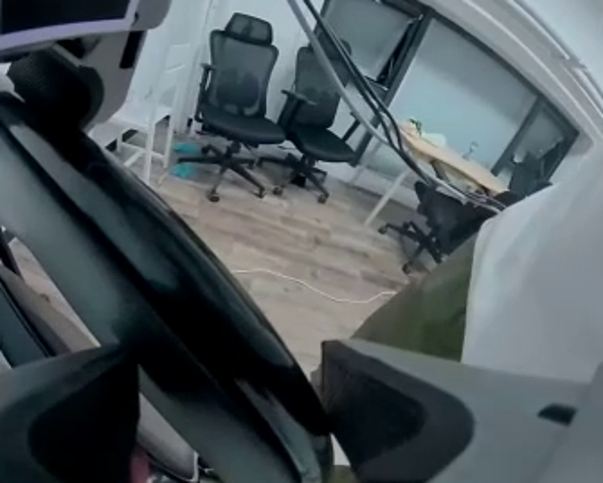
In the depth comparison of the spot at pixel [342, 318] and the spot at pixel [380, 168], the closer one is the spot at pixel [342, 318].
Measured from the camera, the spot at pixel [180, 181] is 1.65 m away.
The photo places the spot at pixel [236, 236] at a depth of 1.53 m.
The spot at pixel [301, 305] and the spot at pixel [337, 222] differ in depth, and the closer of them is the spot at pixel [301, 305].
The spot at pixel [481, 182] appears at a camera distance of 1.98 m.
